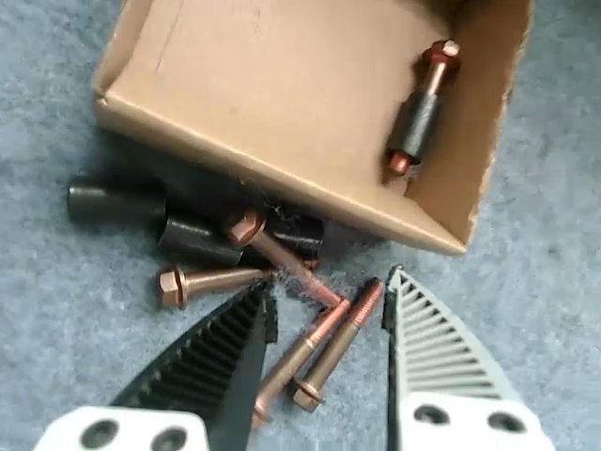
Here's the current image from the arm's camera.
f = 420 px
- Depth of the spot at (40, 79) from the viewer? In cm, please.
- 16.2 centimeters from the camera.
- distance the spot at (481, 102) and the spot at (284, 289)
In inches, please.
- Roughly 5.0 inches in a straight line.
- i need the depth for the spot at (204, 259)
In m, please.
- The camera is 0.186 meters from the spot at (204, 259).
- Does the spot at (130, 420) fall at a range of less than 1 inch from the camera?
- No.
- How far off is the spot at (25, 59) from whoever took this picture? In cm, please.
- 16.0 centimeters or so.
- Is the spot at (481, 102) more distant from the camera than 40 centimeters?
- No.
